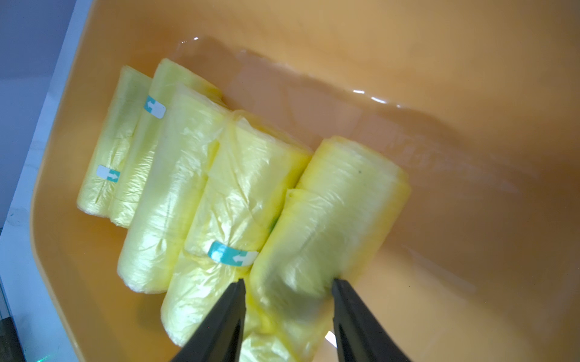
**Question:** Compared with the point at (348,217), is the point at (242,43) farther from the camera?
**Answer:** Yes.

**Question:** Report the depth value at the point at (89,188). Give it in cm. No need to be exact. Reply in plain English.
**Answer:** Close to 18 centimeters.

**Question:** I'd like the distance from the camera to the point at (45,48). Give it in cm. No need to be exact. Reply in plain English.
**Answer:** It's 36 centimeters away.

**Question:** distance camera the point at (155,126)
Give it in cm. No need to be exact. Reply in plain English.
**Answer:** It's roughly 15 centimeters from the lens.

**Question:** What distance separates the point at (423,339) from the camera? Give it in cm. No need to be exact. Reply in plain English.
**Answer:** Close to 12 centimeters.

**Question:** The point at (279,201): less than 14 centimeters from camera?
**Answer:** Yes.

